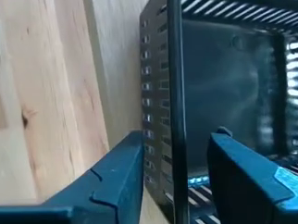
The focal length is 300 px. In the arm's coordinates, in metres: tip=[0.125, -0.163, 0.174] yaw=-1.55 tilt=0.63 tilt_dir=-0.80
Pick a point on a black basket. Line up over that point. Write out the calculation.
Black basket: pixel (292, 83)
Going straight down, the gripper lands at: (62, 122)
Error right in the picture ≈ 0.192 m
Error up in the picture ≈ 0.037 m
Picture right, in the arm's axes = (cos(yaw), sin(yaw)) = (cos(-1.55), sin(-1.55)) = (0.021, -1.000)
Picture up, in the arm's axes = (-sin(yaw), cos(yaw)) = (1.000, 0.021)
Move = error right * picture right + error up * picture up = 0.192 * (0.021, -1.000) + 0.037 * (1.000, 0.021) = (0.041, -0.191) m
New position = tip + move = (0.125, -0.163) + (0.041, -0.191) = (0.166, -0.354) m
Distance to move = sqrt(0.041^2 + (-0.191)^2) = 0.195 m
Lined up before the move (within 0.02 m)? 0.195 >= 0.02, so no
